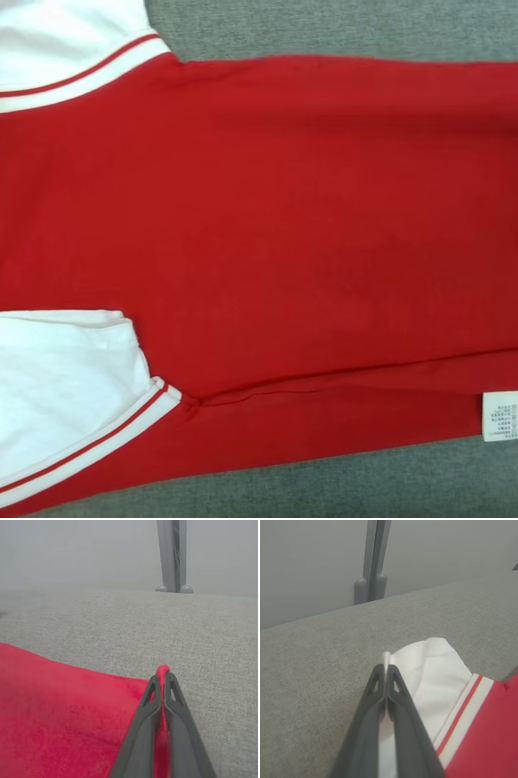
Input: Check if the grey metal post located at (172,556) is closer to camera than the spot at (151,652).
Output: no
Input: camera to the spot at (166,595) distance pls
(in meters) No need to be exact.
Output: 0.25 m
Input: For the log: distance between the spot at (146,574) and the grey metal post located at (172,556) (meters)? No need to be exact.
Output: 0.09 m
